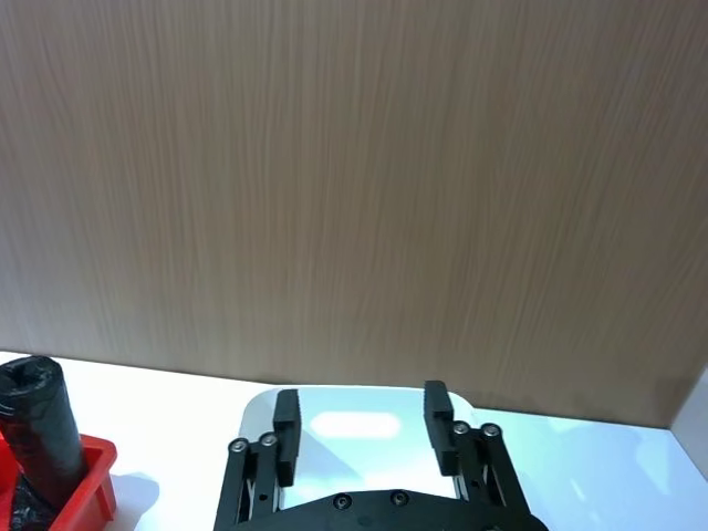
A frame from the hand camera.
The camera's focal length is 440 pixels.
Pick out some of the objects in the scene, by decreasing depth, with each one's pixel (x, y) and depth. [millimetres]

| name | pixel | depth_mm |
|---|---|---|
| white plastic tray | [354, 438] | 397 |
| red plastic bin | [92, 505] | 344 |
| black plastic bag roll | [38, 425] | 289 |

